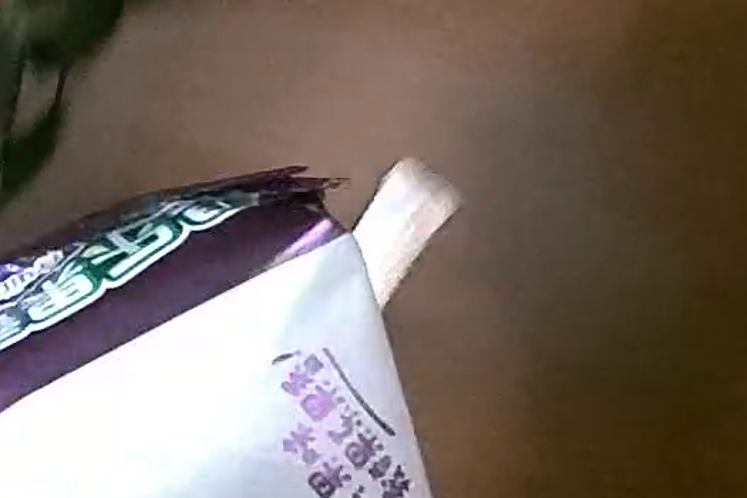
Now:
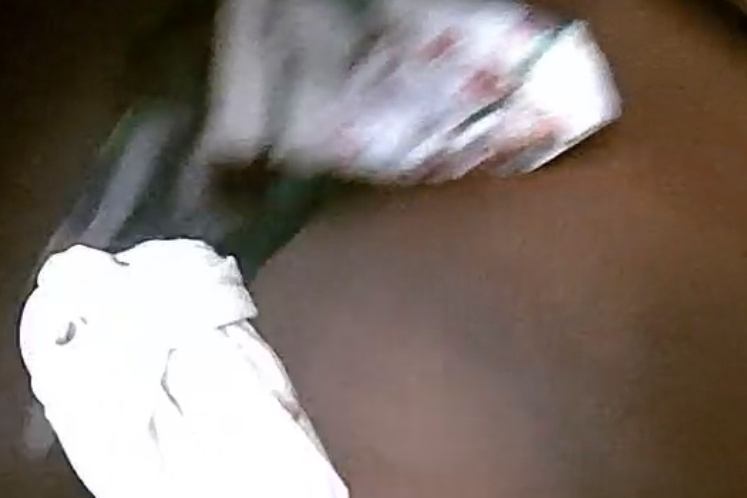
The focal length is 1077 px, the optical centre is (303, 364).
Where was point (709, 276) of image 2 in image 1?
[665, 12]
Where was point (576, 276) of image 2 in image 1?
[494, 26]
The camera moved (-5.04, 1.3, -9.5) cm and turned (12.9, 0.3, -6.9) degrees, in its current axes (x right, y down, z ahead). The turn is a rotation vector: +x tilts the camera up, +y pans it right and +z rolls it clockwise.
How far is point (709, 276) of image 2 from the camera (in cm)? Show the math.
Match in image 1: (665, 12)
Lens distortion: too large to triangulate
Estimated depth: about 51.8 cm
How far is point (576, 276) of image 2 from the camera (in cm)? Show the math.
Match in image 1: (494, 26)
Lens distortion: too large to triangulate
Estimated depth: about 49.7 cm
